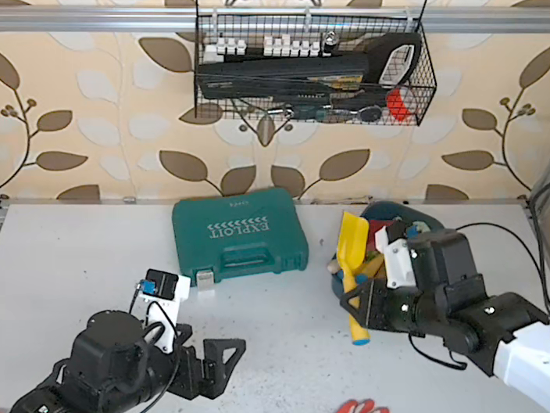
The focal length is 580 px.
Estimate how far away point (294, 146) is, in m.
1.16
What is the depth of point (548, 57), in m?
1.00
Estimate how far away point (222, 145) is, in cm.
115.1
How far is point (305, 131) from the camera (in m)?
1.13
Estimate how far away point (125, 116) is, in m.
1.10
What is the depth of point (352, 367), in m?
0.99
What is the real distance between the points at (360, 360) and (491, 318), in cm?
42.9
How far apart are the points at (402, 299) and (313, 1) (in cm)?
52.0
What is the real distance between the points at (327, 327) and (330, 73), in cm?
44.6
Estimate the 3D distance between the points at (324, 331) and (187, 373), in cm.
44.8
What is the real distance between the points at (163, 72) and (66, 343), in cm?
62.3
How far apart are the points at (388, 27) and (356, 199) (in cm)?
39.7
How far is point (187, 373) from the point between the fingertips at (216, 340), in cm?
11.0
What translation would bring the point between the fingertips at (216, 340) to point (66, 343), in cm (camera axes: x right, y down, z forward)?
-14.0, -2.5, -19.6
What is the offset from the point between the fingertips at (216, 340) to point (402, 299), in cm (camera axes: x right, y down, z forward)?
23.3, -5.7, -3.8
